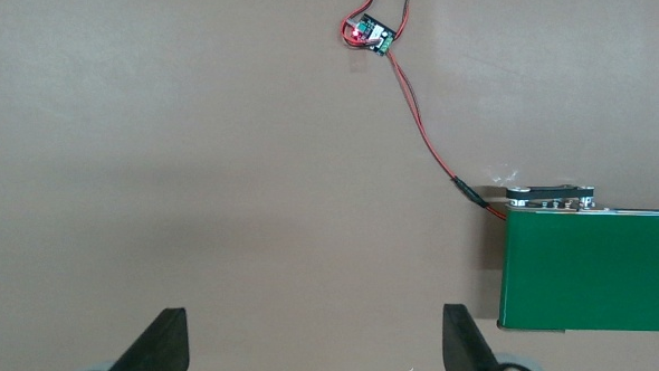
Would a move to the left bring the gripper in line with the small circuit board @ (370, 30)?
No
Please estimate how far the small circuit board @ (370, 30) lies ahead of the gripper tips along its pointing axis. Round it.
Estimated 41 centimeters.
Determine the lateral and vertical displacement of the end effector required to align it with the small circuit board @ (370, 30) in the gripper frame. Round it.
Shift 4 centimeters to the right and 18 centimeters up.
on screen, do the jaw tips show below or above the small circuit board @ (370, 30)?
The jaw tips appear below the small circuit board @ (370, 30) in the 2D image.
